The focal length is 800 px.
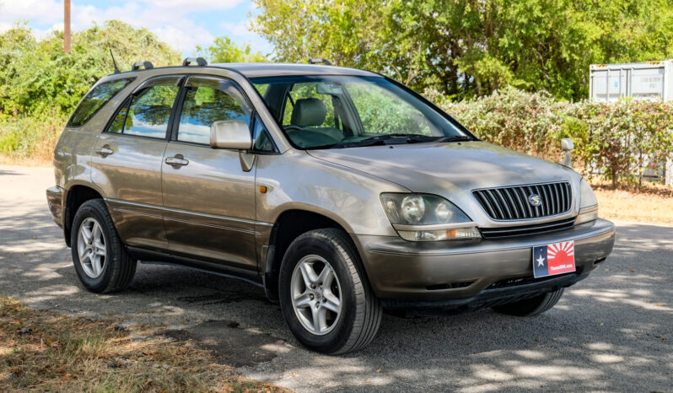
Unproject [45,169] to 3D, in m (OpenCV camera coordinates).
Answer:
(-7.48, -0.68, 20.48)

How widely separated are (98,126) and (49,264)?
190 centimetres

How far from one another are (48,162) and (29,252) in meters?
14.8

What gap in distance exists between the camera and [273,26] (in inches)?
1560

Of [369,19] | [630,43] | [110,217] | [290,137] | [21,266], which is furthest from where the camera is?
[369,19]

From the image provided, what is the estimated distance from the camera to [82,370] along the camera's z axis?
4.49 metres

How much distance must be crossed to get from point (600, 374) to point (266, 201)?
2.24 meters

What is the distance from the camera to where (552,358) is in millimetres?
4773

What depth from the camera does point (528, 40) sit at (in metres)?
29.3

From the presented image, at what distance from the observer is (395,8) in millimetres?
32312

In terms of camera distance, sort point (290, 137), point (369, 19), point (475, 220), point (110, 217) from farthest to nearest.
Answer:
1. point (369, 19)
2. point (110, 217)
3. point (290, 137)
4. point (475, 220)

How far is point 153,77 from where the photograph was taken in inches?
259

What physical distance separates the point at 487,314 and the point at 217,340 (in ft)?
6.67

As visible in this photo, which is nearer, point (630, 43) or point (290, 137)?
point (290, 137)

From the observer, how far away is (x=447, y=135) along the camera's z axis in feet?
19.4

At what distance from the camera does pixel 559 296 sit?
5.79 m

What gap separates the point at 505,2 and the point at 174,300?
2381cm

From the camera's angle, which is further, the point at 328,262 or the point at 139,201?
the point at 139,201

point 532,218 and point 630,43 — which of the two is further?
point 630,43

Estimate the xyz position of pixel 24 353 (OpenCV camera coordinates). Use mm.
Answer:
(-1881, 949, 4816)

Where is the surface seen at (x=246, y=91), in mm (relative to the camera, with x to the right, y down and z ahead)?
(-627, -733, 5574)

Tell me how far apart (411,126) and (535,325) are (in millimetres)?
1684

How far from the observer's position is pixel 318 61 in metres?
6.93
